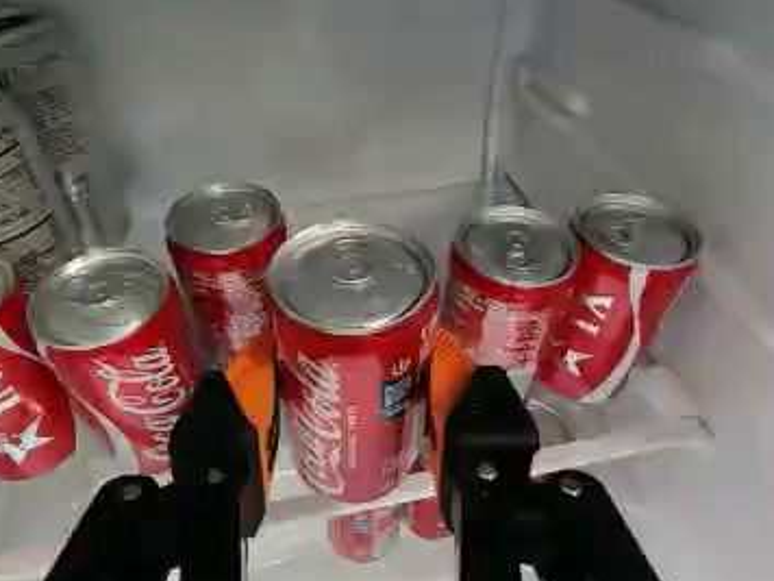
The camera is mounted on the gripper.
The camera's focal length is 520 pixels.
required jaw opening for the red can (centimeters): 5
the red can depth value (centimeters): 18
